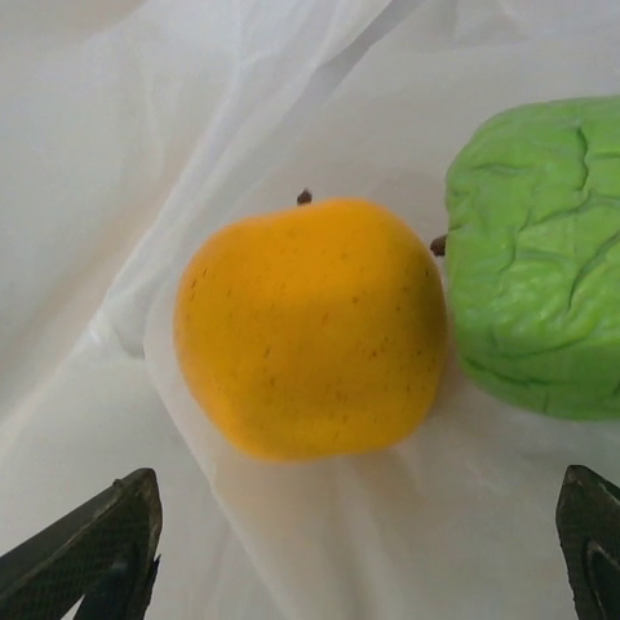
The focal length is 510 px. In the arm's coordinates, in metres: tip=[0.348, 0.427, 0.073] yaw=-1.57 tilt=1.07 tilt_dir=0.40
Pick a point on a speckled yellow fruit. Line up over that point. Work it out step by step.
Speckled yellow fruit: at (311, 330)
Spot straight below the gripper: (489, 521)
Gap right in the picture ≈ -0.015 m
Gap up in the picture ≈ 0.039 m
Picture right, in the arm's axes = (cos(yaw), sin(yaw)) = (cos(-1.57), sin(-1.57)) = (0.001, -1.000)
Picture up, in the arm's axes = (-sin(yaw), cos(yaw)) = (1.000, 0.001)
Move = gap right · picture right + gap up · picture up = -0.015 · (0.001, -1.000) + 0.039 · (1.000, 0.001) = (0.039, 0.015) m
New position = tip + move = (0.348, 0.427) + (0.039, 0.015) = (0.387, 0.442) m
Distance to move = √(0.039² + 0.015²) = 0.042 m
Lined up before moving (within 0.02 m)? 0.042 ≥ 0.02, so no
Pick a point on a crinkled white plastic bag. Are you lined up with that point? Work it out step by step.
Crinkled white plastic bag: at (432, 526)
Spot straight below the gripper: (489, 521)
Gap right in the picture ≈ -0.018 m
Gap up in the picture ≈ 0.000 m
Picture right, in the arm's axes = (cos(yaw), sin(yaw)) = (cos(-1.57), sin(-1.57)) = (0.001, -1.000)
Picture up, in the arm's axes = (-sin(yaw), cos(yaw)) = (1.000, 0.001)
Move = gap right · picture right + gap up · picture up = -0.018 · (0.001, -1.000) + 0.000 · (1.000, 0.001) = (0.000, 0.018) m
New position = tip + move = (0.348, 0.427) + (0.000, 0.018) = (0.348, 0.445) m
Distance to move = √(0.000² + 0.018²) = 0.018 m
Lined up (within 0.02 m)? 0.018 < 0.02, so yes
